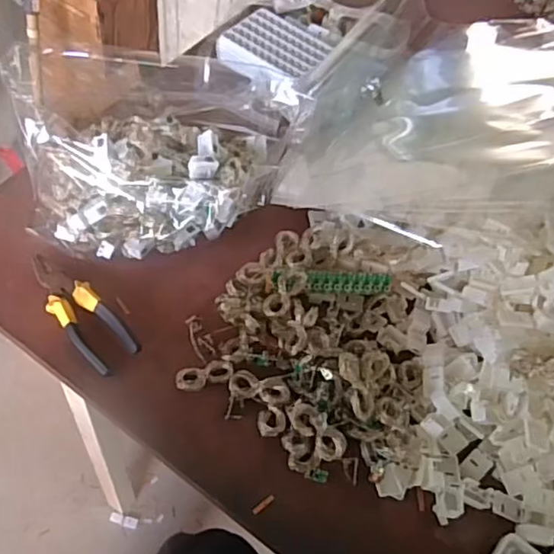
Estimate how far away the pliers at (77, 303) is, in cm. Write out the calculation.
Edges: (34, 257), (137, 353)
Physical size across the line of sight ≈ 13.2 cm
Size in the image = sqrt((137 - 34)^2 + (353 - 257)^2) = 141 px
Focal length ≈ 600 px
Depth = focal length * physical size / size in the image = 600 * 13.2 / 141 = 56.2 cm
